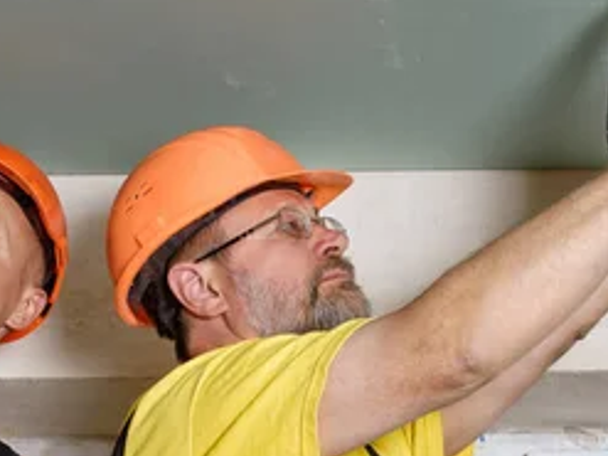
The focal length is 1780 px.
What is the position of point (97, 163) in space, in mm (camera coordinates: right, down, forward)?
(-304, -94, 2607)

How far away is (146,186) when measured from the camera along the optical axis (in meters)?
2.22

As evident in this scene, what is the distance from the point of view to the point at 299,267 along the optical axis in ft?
7.04

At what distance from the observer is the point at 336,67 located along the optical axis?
237 centimetres

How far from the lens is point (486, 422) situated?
7.25 ft

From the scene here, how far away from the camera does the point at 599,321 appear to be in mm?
2425

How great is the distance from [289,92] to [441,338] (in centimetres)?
79

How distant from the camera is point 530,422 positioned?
2.72 metres

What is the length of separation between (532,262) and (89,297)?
1.04 m

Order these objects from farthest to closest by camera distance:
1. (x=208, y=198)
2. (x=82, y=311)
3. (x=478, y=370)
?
(x=82, y=311) > (x=208, y=198) > (x=478, y=370)

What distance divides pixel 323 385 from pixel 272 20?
0.67 meters

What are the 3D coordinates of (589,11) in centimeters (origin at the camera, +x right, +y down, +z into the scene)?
(36, -27, 226)

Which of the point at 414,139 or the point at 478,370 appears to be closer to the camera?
the point at 478,370

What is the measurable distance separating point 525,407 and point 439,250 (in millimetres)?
271

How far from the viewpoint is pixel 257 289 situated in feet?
6.99

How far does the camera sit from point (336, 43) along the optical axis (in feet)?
7.60

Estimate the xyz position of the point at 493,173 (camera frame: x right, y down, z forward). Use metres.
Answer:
(0.28, -0.08, 2.65)

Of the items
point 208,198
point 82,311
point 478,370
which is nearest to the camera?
point 478,370

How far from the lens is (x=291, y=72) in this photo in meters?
2.38

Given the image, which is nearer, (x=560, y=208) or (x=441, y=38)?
(x=560, y=208)

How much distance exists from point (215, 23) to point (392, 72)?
27 cm

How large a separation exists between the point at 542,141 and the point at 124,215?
65 centimetres
